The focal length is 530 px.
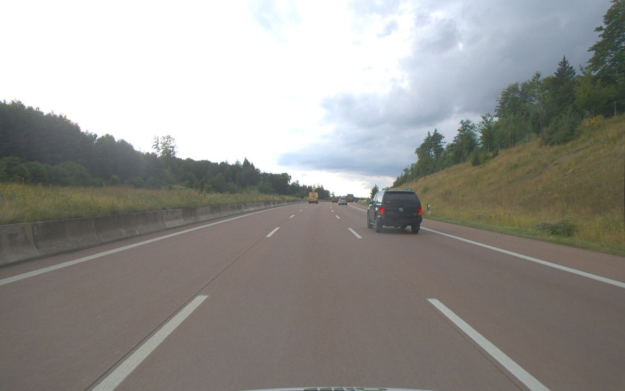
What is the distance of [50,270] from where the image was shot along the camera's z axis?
10.4 meters

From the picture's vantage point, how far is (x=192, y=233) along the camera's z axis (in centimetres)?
2084

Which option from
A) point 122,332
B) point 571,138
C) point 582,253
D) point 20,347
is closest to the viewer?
point 20,347

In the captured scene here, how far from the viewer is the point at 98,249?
571 inches

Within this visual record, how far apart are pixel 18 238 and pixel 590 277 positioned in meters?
12.0

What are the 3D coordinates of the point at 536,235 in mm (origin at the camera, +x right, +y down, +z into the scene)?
(8651, 1634, 20801)

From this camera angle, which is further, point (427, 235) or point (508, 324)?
point (427, 235)

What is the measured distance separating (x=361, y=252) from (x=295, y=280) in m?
5.22

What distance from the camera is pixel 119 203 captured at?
19053 mm

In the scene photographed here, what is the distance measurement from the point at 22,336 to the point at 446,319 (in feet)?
15.9

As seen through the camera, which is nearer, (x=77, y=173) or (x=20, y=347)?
(x=20, y=347)

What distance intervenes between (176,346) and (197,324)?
0.90 metres

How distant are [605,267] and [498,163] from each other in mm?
50005

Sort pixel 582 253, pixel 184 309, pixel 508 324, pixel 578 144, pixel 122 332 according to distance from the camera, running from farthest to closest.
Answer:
pixel 578 144
pixel 582 253
pixel 184 309
pixel 508 324
pixel 122 332

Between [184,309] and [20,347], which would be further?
[184,309]

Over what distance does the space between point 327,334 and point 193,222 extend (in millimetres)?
22730

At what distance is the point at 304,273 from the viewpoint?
10.3m

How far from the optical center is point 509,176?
167ft

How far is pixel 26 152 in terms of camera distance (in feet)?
248

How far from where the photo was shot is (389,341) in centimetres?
559

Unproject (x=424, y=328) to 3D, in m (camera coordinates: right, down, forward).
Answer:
(1.25, 1.51, 6.14)

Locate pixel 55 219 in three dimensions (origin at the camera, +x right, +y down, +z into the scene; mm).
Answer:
(-6808, 667, 13665)

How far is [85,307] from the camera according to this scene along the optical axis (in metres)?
7.05
